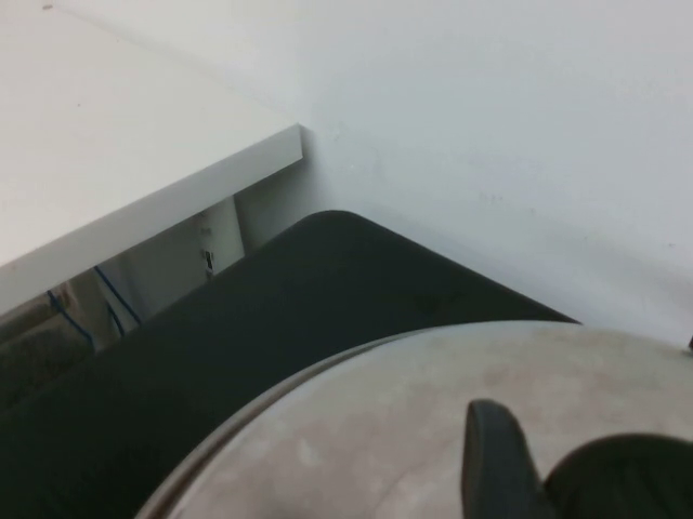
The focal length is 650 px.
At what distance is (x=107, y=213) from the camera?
0.429 meters

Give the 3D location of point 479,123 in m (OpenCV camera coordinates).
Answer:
(0.080, -0.089, 0.392)

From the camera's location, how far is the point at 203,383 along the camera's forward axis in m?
0.354

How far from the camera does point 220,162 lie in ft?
1.589

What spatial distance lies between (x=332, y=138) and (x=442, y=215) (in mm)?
109

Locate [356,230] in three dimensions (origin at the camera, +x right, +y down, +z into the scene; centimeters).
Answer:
(0.9, -3.0, 46.0)

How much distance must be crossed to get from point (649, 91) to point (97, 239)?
333 mm

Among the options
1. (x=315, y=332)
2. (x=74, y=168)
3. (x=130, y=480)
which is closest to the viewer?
(x=130, y=480)

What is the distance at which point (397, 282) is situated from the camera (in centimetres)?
41.5

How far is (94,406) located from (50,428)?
0.076 ft

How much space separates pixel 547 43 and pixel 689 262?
0.449 ft

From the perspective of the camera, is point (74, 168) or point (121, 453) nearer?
point (121, 453)

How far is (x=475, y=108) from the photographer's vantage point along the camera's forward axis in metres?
0.389

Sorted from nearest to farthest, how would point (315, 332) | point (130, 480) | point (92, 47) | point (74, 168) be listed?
1. point (130, 480)
2. point (315, 332)
3. point (74, 168)
4. point (92, 47)

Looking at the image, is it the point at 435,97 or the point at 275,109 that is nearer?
the point at 435,97

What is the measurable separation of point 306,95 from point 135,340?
0.226 metres

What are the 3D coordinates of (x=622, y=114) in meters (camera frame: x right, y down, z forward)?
(0.138, -0.080, 0.330)

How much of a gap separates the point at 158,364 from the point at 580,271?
25.0 centimetres

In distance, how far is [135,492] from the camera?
30.7cm

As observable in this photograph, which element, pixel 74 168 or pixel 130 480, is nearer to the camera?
pixel 130 480

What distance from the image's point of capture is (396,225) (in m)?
0.493

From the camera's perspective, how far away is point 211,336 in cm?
38.1

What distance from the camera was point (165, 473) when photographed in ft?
1.031
